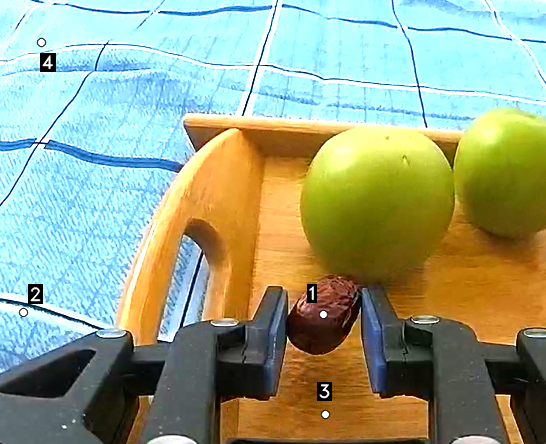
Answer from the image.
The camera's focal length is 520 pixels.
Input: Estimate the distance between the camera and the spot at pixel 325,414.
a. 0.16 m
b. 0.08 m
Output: a.
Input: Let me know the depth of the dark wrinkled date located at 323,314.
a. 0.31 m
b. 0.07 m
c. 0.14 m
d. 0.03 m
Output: c.
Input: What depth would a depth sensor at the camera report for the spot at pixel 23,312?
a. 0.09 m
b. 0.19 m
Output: b.
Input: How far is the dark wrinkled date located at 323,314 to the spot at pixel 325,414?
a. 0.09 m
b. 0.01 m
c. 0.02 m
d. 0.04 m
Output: d.
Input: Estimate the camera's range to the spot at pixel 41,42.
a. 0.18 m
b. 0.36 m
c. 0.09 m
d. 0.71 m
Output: b.
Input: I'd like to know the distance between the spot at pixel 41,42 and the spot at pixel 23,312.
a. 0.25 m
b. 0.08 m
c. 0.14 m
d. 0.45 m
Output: a.
